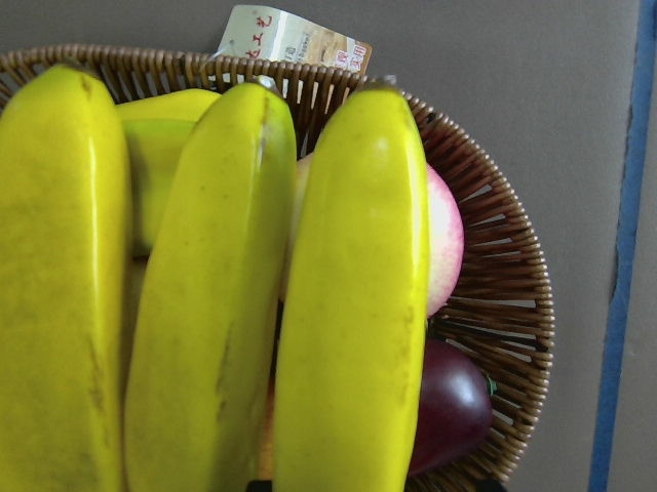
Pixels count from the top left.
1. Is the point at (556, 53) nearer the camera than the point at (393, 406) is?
No
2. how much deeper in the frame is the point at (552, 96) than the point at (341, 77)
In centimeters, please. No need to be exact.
About 4 cm
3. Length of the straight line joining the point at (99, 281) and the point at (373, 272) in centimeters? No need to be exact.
About 8 cm
